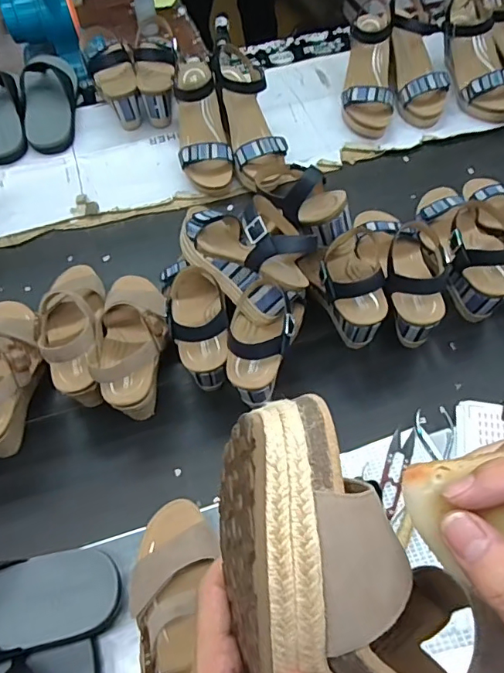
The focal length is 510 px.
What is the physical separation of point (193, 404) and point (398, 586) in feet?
1.906

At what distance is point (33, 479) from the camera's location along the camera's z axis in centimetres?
66.8

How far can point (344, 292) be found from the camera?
646 mm

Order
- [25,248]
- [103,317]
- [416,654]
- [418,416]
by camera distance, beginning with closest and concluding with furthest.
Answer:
[416,654] < [418,416] < [103,317] < [25,248]

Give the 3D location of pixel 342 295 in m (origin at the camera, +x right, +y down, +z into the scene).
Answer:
(0.115, -0.053, 0.646)

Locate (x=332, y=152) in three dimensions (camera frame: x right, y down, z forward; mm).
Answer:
(150, -345, 953)

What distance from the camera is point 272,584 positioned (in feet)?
0.607

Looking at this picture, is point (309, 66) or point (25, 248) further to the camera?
point (309, 66)

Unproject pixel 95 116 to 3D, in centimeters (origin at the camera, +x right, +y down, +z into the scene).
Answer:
(-31.2, -43.8, 100.9)

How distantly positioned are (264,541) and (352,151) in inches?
35.36

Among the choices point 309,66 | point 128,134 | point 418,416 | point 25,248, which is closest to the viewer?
point 418,416

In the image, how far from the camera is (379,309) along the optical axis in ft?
2.175

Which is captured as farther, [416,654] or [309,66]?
[309,66]

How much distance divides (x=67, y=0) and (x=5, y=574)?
3.459 feet

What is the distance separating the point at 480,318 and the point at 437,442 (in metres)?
0.204

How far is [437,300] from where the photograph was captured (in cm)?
66.1

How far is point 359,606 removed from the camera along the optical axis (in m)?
0.189

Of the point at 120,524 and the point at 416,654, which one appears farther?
the point at 120,524

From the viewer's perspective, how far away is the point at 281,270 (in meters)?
0.668

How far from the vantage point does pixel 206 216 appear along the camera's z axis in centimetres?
71.4

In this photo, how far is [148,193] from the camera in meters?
0.918

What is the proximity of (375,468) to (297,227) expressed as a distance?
1.040 feet

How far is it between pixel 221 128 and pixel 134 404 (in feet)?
1.805
